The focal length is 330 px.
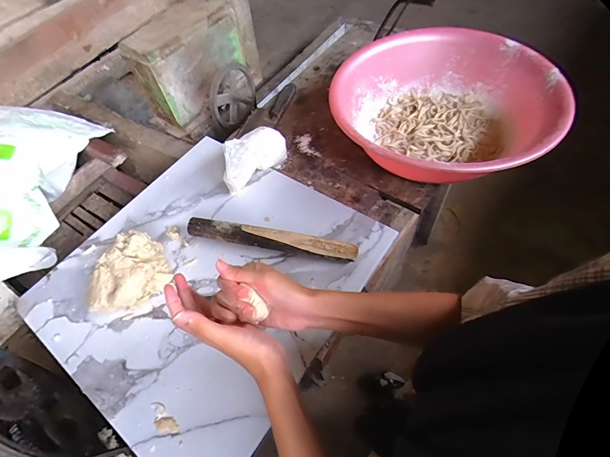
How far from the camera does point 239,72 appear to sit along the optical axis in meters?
1.041

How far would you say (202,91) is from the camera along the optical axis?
107.8 cm

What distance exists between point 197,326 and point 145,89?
956 mm

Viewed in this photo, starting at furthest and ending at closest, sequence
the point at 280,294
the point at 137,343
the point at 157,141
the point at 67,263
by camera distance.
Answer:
the point at 157,141
the point at 67,263
the point at 137,343
the point at 280,294

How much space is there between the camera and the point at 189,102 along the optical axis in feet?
3.459

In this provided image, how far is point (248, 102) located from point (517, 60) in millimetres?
732

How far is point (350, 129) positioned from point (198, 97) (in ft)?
2.288

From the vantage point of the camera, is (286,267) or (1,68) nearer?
(286,267)

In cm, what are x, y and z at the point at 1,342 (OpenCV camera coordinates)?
(-71.6, 26.9, 78.1)

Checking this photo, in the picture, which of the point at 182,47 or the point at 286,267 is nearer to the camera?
the point at 286,267

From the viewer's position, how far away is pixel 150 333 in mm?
529

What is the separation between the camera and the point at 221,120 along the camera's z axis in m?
1.061

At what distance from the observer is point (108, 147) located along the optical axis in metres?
0.992

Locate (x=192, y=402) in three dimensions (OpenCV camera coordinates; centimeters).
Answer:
(-16.0, 24.9, 47.3)

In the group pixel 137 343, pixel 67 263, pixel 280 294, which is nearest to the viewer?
pixel 280 294

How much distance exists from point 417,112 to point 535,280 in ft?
4.473

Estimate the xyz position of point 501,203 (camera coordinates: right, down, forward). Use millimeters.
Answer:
(986, -126, 1660)

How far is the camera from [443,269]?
59.66 inches

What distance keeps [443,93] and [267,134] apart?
1.423 feet

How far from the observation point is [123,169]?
1.324m

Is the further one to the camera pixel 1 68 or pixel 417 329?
pixel 1 68

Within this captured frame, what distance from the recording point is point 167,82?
0.955 metres

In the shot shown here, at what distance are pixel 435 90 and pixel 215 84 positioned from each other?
0.630 m
